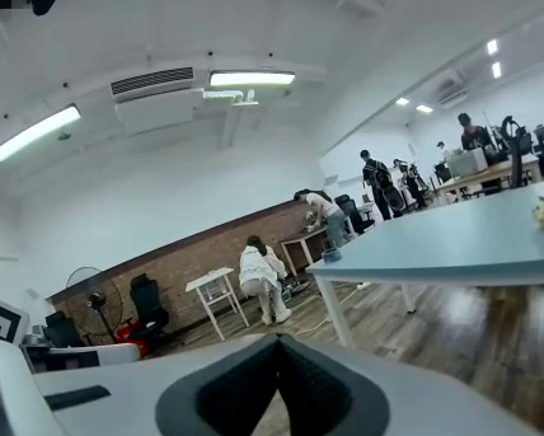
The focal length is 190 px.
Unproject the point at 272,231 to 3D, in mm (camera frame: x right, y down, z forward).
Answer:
(11, 256, 3550)

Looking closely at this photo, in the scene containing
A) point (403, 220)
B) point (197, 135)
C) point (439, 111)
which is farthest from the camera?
point (439, 111)

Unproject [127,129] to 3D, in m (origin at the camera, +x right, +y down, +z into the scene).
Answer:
(-1.684, -1.088, 1.909)

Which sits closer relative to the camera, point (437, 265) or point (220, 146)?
point (437, 265)

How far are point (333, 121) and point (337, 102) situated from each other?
35.2 cm

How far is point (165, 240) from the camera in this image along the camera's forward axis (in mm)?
2763

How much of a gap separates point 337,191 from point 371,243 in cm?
348.2

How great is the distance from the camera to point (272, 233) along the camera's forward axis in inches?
139.56

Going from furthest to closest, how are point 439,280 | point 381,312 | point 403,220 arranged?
1. point 381,312
2. point 403,220
3. point 439,280

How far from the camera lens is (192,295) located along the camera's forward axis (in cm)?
277.3

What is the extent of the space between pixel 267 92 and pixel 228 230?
2.427 metres

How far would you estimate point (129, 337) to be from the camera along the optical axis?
75.61 inches

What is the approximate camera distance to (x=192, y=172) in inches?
122.72

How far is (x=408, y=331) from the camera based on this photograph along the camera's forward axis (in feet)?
3.253

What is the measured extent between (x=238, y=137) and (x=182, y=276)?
2.656m

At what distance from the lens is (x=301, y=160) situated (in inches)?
155.96

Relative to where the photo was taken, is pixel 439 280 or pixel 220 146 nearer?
pixel 439 280

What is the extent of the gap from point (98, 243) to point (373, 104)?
4665 millimetres

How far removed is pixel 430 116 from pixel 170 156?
6.461 metres

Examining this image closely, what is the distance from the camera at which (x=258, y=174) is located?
11.634 ft

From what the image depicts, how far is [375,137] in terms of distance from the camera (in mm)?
5156

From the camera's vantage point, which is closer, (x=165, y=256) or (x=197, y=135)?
(x=165, y=256)

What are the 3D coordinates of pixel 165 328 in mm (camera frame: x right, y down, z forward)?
(-1688, 1686, 2498)
